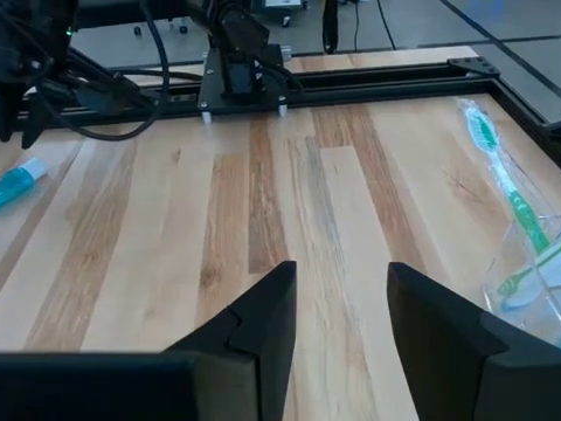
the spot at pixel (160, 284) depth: 344 mm
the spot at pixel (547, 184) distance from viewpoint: 399 mm
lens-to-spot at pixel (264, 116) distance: 540 mm
